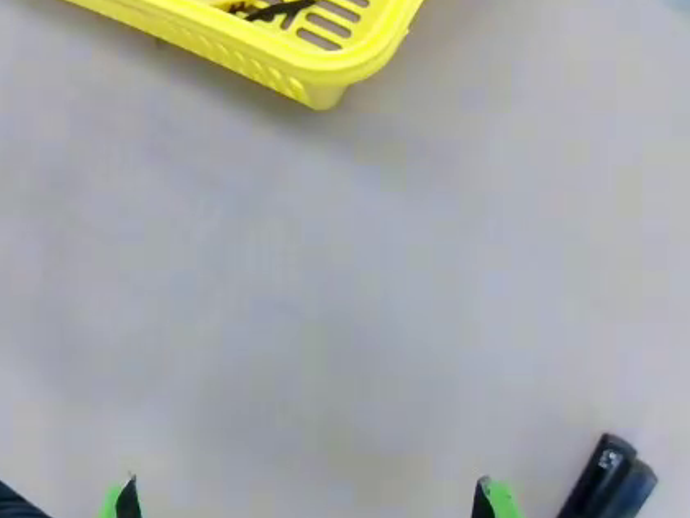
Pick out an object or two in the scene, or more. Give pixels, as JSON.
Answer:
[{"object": "basket", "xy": [107, 5]}]

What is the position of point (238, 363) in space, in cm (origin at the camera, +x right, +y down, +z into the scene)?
(-7.2, 7.0, 39.2)

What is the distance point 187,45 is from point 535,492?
0.39 m

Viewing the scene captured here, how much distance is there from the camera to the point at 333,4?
0.40m

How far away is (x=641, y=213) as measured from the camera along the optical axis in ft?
1.31

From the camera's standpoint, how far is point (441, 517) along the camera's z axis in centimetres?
38.9

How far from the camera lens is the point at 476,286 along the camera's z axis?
396mm

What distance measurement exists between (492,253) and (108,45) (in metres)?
0.32

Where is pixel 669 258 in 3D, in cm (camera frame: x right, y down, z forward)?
(24.2, -0.5, 39.8)

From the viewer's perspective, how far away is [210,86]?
399 millimetres

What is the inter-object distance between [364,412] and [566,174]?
21.8cm

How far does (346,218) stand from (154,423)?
195mm

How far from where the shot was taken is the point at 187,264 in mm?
395

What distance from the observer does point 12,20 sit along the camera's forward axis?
0.40 meters

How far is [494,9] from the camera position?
40.2 centimetres
